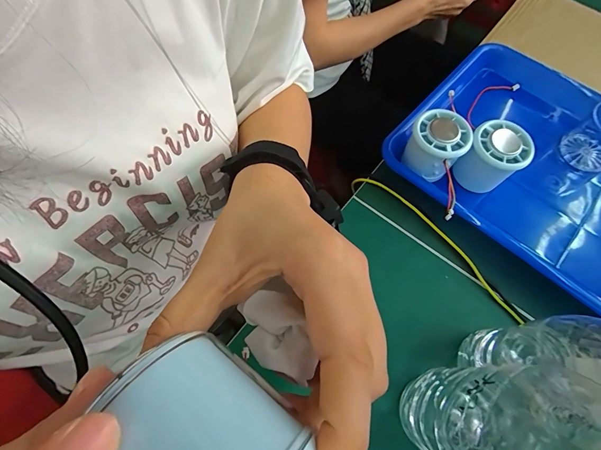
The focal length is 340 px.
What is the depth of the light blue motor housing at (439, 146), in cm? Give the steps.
Edges: (461, 116), (410, 170)
Actual span ≈ 7.6 cm
Span in the image = √((461 - 410)² + (170 - 116)²) = 74 px
Distance = focal length × actual span / span in the image = 340 × 7.6 / 74 = 34.9 cm
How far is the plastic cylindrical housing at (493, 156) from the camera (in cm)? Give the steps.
Edges: (455, 180), (526, 131)
Actual span ≈ 8.8 cm
Span in the image = √((526 - 455)² + (180 - 131)²) = 86 px
Distance = focal length × actual span / span in the image = 340 × 8.8 / 86 = 34.8 cm
